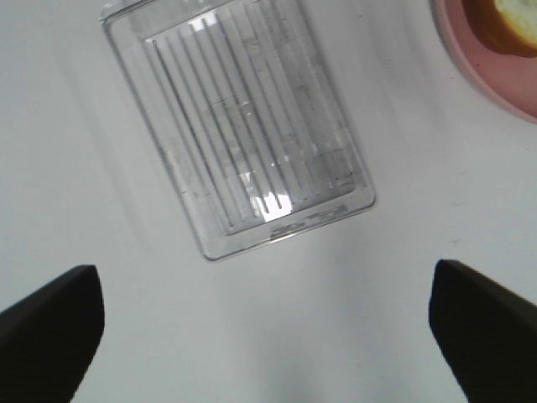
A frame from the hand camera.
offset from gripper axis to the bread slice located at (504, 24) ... 15.7 cm to the right / 7.2 cm up
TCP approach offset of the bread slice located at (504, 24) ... 18.6 cm
